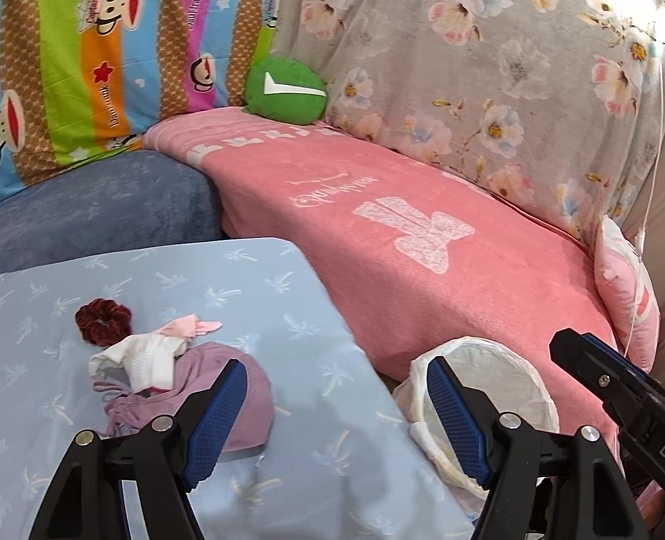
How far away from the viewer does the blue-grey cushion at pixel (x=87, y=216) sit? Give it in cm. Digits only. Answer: 48.9
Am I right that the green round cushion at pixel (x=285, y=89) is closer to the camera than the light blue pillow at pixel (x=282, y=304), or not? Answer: No
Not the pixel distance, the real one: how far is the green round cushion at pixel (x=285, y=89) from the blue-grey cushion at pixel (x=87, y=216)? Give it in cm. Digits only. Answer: 90.2
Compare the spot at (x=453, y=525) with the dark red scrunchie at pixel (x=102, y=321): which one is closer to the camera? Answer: spot at (x=453, y=525)
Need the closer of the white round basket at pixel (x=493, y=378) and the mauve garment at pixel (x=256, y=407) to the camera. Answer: mauve garment
